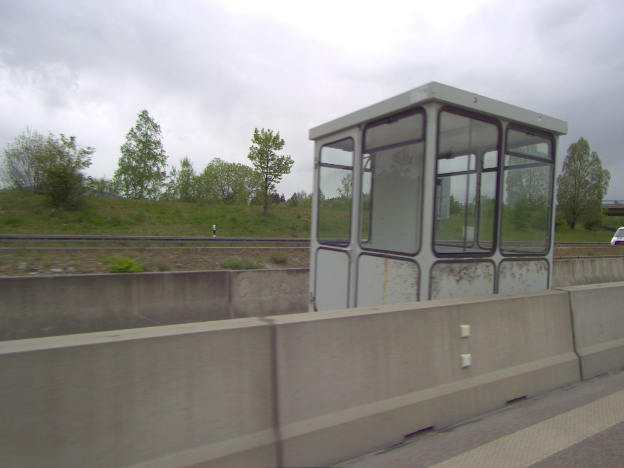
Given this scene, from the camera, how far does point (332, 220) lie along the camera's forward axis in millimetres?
35205

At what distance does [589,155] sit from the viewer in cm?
6368

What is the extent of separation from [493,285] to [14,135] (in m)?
31.9

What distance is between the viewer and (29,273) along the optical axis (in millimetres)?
5219

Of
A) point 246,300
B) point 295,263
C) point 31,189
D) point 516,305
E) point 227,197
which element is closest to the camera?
point 516,305

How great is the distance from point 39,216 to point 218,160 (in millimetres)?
24049

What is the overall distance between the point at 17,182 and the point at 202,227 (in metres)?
13.8

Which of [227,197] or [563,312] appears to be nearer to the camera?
[563,312]

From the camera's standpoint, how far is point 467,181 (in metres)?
3.89

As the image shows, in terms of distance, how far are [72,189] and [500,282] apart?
86.8 feet

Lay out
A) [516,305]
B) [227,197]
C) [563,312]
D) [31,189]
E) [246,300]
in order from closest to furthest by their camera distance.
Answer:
[516,305]
[563,312]
[246,300]
[31,189]
[227,197]

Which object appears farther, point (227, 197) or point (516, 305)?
point (227, 197)

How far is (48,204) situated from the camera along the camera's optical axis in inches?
924

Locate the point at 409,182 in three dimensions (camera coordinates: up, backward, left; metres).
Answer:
(0.83, -6.48, -1.65)

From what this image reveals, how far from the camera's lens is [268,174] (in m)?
30.5

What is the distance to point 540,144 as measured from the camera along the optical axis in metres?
4.82

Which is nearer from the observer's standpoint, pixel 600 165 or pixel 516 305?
pixel 516 305

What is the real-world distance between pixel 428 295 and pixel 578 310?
1.87 m

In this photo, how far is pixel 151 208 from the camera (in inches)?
1075

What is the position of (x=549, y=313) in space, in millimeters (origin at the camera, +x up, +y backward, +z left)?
(-778, -3881, -2408)

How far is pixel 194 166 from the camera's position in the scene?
113 feet

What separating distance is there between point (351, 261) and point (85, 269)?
3.88 meters

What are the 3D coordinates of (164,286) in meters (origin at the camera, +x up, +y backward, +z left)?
(-0.74, -5.65, 2.17)
